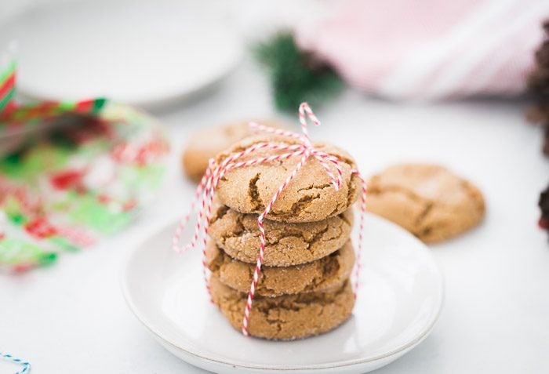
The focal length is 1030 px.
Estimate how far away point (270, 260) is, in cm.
48.5
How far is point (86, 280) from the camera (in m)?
0.571
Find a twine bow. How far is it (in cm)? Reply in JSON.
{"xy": [234, 162], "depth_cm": 49.8}
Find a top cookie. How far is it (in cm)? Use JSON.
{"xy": [300, 189], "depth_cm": 47.6}
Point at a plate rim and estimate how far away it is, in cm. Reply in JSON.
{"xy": [286, 368], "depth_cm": 46.3}
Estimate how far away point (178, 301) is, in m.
0.533
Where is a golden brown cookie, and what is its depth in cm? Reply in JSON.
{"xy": [283, 276], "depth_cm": 49.3}
